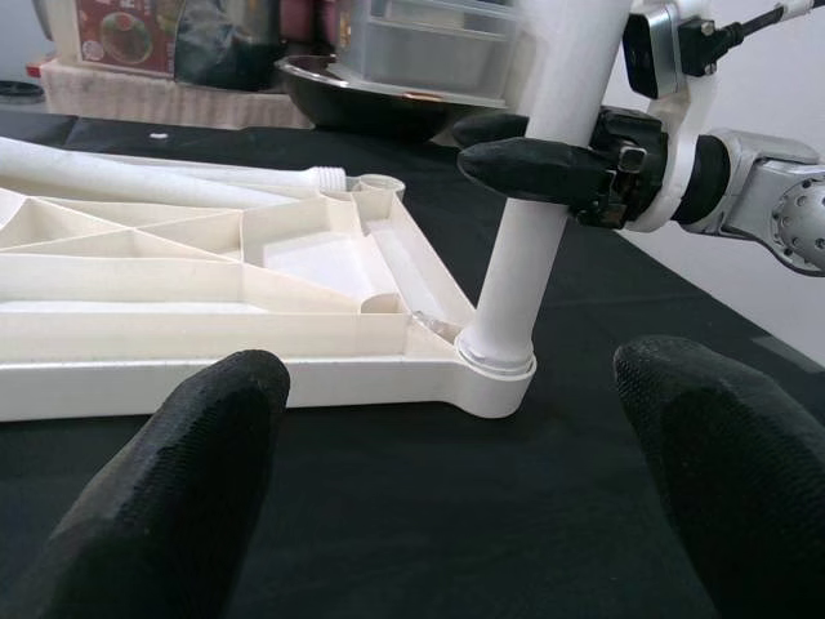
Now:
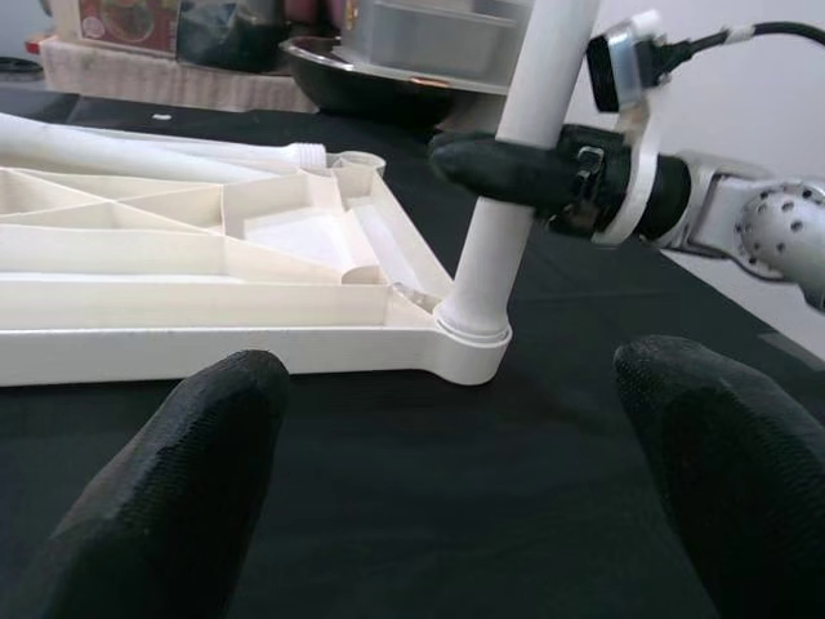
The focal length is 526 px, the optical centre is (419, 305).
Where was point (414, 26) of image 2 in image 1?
[410, 44]
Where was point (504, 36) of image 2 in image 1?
[495, 50]
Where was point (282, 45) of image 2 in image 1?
[278, 64]
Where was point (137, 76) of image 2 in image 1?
[136, 97]
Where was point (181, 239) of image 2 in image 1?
[200, 265]
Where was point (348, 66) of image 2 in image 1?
[343, 83]
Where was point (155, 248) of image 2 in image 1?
[176, 275]
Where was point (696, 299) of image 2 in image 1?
[695, 307]
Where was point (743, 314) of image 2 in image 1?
[740, 319]
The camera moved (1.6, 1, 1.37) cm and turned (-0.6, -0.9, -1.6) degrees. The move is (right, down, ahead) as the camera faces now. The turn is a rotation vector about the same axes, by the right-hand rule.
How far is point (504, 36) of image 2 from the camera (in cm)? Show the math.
Same point in image 1: (495, 50)
Lens distortion: small
Corrected for the turn = (495, 50) rotated by (0.6, 0.9, 1.6) degrees = (511, 45)
Disparity in y = 45 - 36 = 9 px, too small to triangulate
Depth ≈ 81.6 cm
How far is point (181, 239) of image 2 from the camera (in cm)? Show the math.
Same point in image 1: (200, 265)
Lens distortion: small
Corrected for the turn = (200, 265) rotated by (0.6, 0.9, 1.6) degrees = (211, 254)
Disparity in x = 211 - 181 = 30 px
Pixels from centre = 211 - 419 = -208 px
Depth = (focal length · move right - pixels from centre · move ahead) / disparity = (526 · 1.6 - (-208) · 1.37) / 30 = (841.6 - (-284.96)) / 30 = 1126.56 / 30 = 37.6 cm
